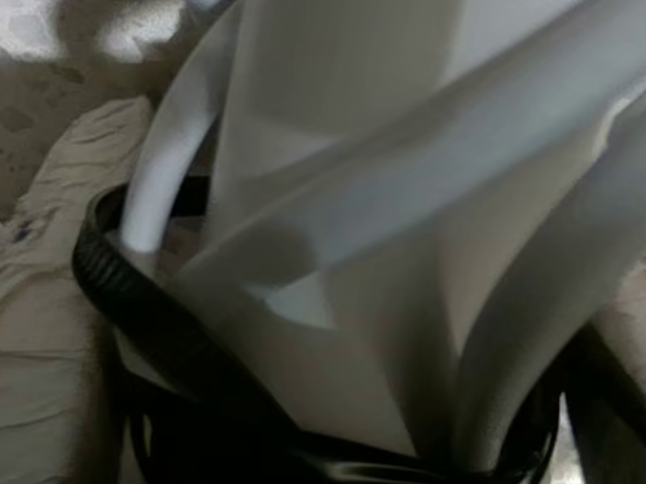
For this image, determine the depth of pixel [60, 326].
The depth is 0.082 m.

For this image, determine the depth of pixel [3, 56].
The depth is 0.128 m.

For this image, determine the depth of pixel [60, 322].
The depth is 0.082 m.

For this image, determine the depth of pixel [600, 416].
The depth is 0.085 m.

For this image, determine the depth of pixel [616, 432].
The depth is 0.082 m.

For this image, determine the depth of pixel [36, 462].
The depth is 0.069 m.

